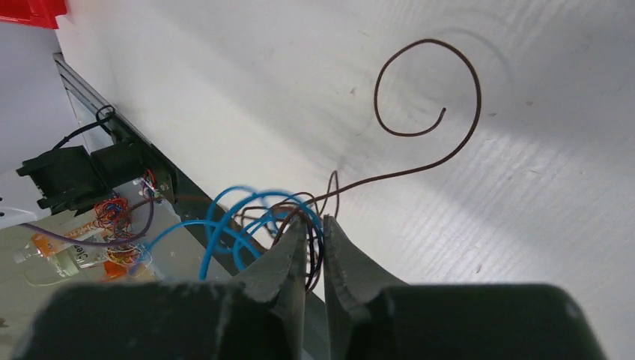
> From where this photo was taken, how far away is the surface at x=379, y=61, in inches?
7.5
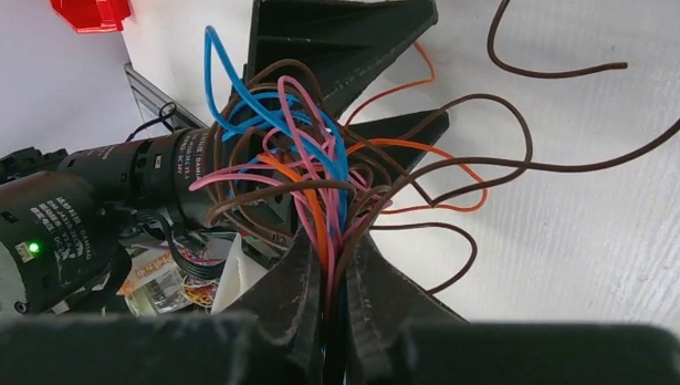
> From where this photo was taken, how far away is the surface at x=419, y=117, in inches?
11.6
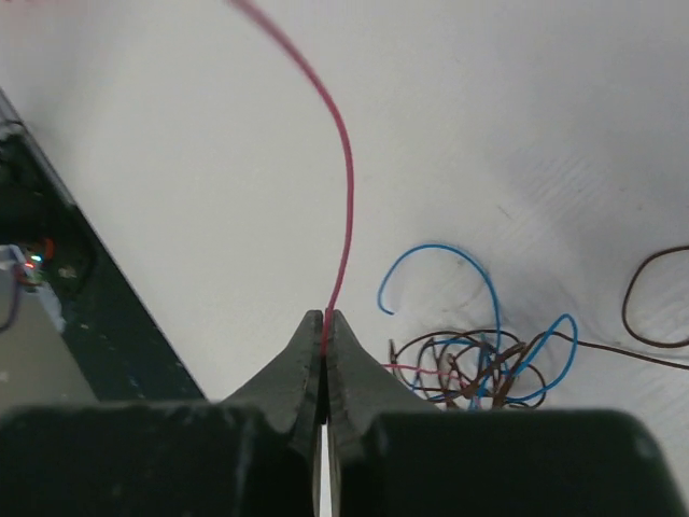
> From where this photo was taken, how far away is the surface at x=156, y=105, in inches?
15.2
